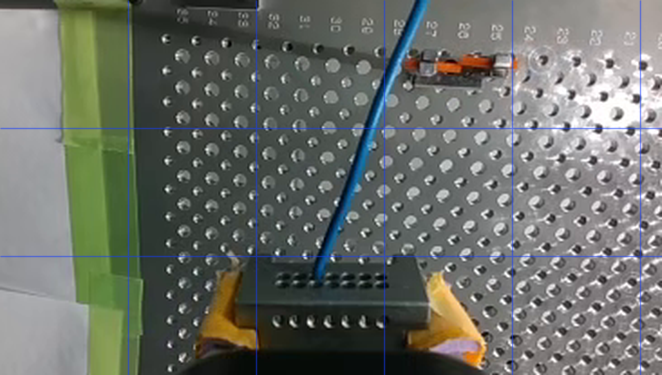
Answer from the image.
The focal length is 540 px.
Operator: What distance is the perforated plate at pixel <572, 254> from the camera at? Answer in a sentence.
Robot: It's about 36.9 centimeters away.
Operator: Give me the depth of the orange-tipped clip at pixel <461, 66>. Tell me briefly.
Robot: 19.8 centimeters from the camera.
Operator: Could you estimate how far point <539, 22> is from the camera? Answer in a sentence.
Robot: It's 34.2 centimeters away.
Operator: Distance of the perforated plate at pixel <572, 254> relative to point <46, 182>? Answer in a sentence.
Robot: They're about 37.1 centimeters apart.
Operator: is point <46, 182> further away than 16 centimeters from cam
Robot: yes
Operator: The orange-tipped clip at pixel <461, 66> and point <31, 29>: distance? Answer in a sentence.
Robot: It comes to 30.8 centimeters.
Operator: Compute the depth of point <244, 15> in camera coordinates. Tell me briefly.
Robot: Close to 35.5 centimeters.
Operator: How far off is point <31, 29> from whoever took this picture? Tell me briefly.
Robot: About 37.0 centimeters.
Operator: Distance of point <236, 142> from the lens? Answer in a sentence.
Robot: It's roughly 37.2 centimeters from the lens.
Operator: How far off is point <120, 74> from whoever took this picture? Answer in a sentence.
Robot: I'd estimate 37.0 centimeters.
